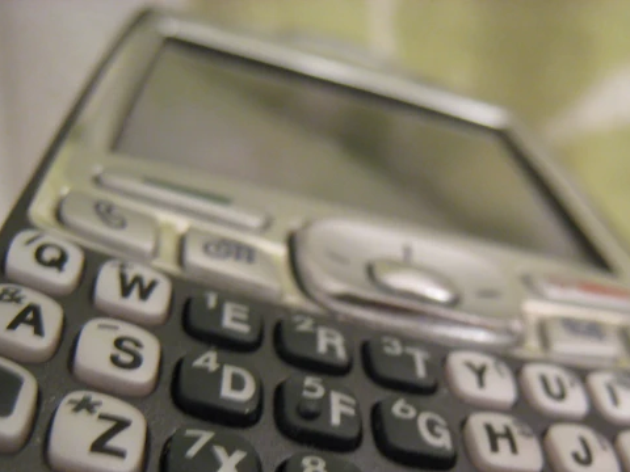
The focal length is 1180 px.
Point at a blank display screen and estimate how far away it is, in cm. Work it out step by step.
Pixel: (340, 148)
Edges: (139, 93), (596, 258)
Apparent size = √((596 − 139)² + (258 − 93)²) = 486 px
True size ≈ 4.5 cm
Depth = focal length × true size / apparent size = 1180 × 4.5 / 486 = 10.9 cm
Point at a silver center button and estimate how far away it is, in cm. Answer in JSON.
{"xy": [412, 282], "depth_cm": 8.3}
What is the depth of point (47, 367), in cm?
6.4
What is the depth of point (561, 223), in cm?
10.7
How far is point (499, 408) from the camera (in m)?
0.076
